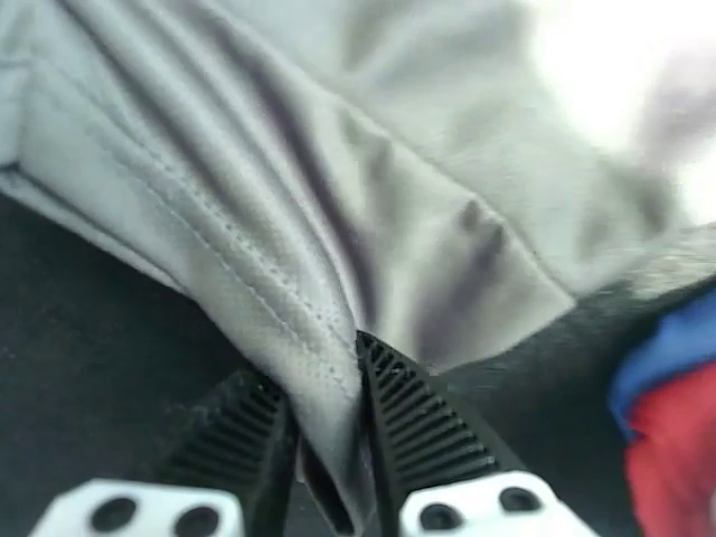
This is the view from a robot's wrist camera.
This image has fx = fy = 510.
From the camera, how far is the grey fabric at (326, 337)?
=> The grey fabric at (326, 337) sits 12.7 cm from the camera.
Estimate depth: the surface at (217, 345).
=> The camera sees the surface at (217, 345) at a depth of 14.3 cm.
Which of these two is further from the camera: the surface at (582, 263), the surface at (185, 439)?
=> For the surface at (582, 263) versus the surface at (185, 439), the deeper object is the surface at (582, 263).
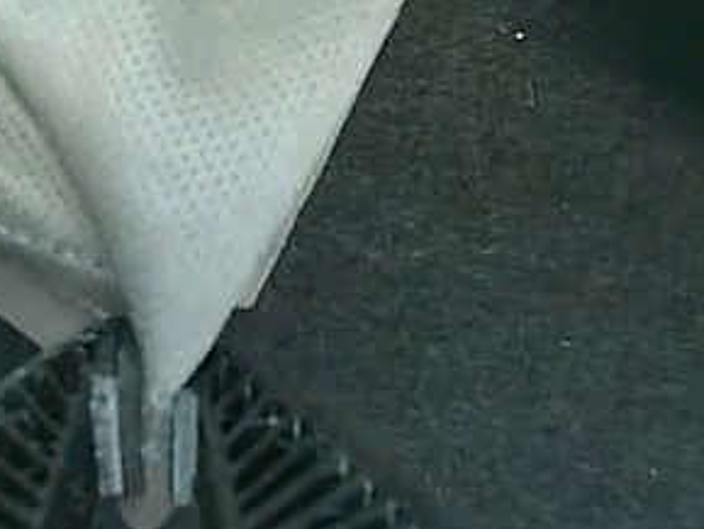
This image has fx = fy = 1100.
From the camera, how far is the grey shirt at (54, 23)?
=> The grey shirt at (54, 23) sits 14.5 cm from the camera.
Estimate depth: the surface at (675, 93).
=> The camera sees the surface at (675, 93) at a depth of 19.0 cm.
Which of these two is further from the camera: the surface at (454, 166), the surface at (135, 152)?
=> For the surface at (454, 166) versus the surface at (135, 152), the deeper object is the surface at (454, 166).
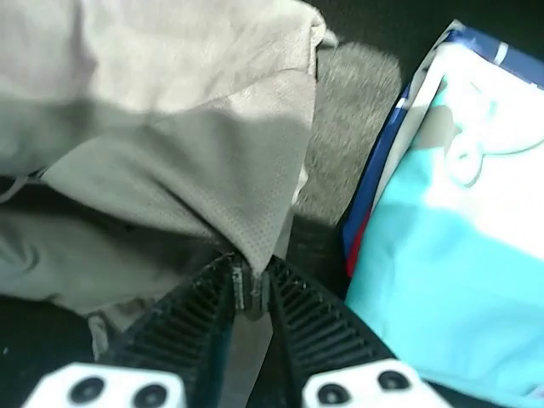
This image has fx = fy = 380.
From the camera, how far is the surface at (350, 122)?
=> The surface at (350, 122) sits 25.9 cm from the camera.
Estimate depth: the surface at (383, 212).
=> The camera sees the surface at (383, 212) at a depth of 19.0 cm.
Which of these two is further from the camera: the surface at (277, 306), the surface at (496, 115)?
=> For the surface at (277, 306) versus the surface at (496, 115), the deeper object is the surface at (496, 115).
